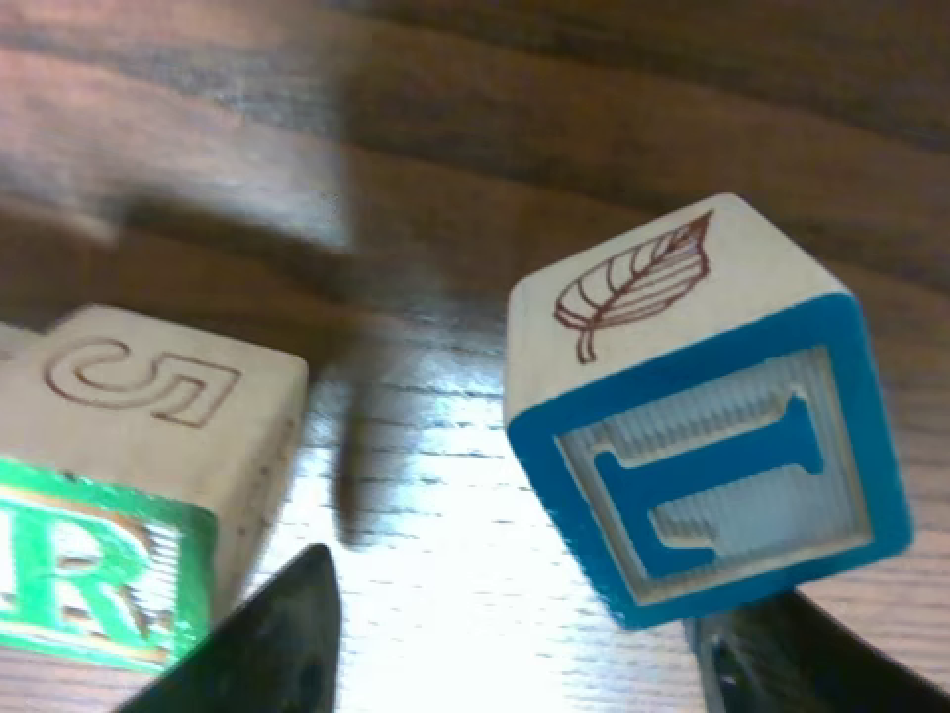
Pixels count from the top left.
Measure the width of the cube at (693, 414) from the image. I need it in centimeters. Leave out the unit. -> 3
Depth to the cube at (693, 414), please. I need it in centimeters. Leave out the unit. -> 6
